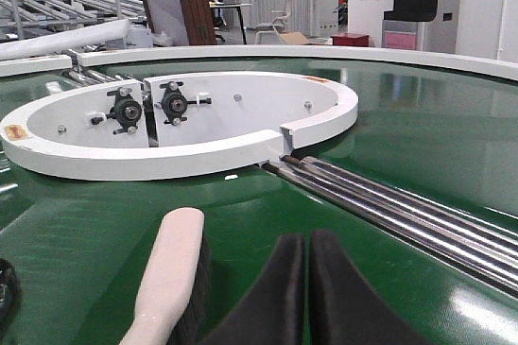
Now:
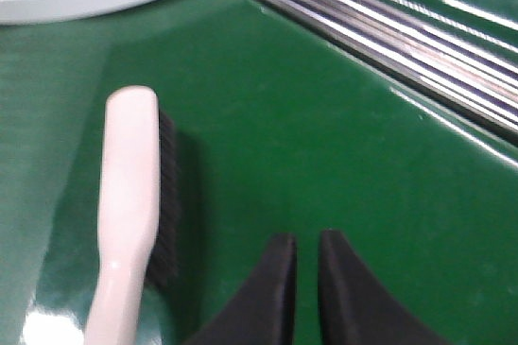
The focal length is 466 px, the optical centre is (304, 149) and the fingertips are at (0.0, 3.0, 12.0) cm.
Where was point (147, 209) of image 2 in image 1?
[183, 283]
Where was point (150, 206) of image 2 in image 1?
[186, 282]
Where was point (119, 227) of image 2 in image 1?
[157, 292]
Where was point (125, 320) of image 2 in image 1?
out of view
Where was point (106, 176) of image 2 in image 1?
[152, 260]
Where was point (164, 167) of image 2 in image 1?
[199, 268]
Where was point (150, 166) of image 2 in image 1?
[191, 258]
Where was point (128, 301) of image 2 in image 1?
[154, 342]
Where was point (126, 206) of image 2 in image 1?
[165, 280]
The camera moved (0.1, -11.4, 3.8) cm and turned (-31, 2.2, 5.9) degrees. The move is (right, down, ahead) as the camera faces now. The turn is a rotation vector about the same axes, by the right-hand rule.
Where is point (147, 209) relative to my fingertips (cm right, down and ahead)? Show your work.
Same point in image 1: (183, 283)
Lens distortion: small
Corrected for the turn = (183, 283) rotated by (31, -2.2, -5.9) degrees = (166, 38)
Disparity in y = 38 - 209 = -171 px
Pixels from centre = 38 - 149 = -111 px
Depth = (focal length * move down - pixels from centre * move ahead) / disparity = (466 * (-11.4) - (-111) * 3.8) / (-171) = (-5312.4 - (-421.8)) / (-171) = -4890.6 / (-171) = 28.6 cm
Right of the camera = (x - centre x) * depth / focal length = (147 - 304) * 28.6 / 466 = -9.6 cm
Down from the camera = (y - centre y) * depth / focal length = (209 - 149) * 28.6 / 466 = 3.7 cm
Offset = (right, down, depth) - fingertips = (-9.6, 3.7, 28.6) - (0.0, 3.0, 12.0) = (-9.6, 0.7, 16.6) cm
Between the fingers? no
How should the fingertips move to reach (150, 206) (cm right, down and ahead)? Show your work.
Same point in image 1: (186, 282)
Lens distortion: small
Corrected for the turn = (186, 282) rotated by (31, -2.2, -5.9) degrees = (169, 37)
Disparity in y = 37 - 206 = -169 px
Pixels from centre = 37 - 149 = -112 px
Depth = (focal length * move down - pixels from centre * move ahead) / disparity = (466 * (-11.4) - (-112) * 3.8) / (-169) = (-5312.4 - (-425.6)) / (-169) = -4886.8 / (-169) = 28.9 cm
Right of the camera = (x - centre x) * depth / focal length = (150 - 304) * 28.9 / 466 = -9.6 cm
Down from the camera = (y - centre y) * depth / focal length = (206 - 149) * 28.9 / 466 = 3.5 cm
Offset = (right, down, depth) - fingertips = (-9.6, 3.5, 28.9) - (0.0, 3.0, 12.0) = (-9.6, 0.5, 16.9) cm
Between the fingers? no
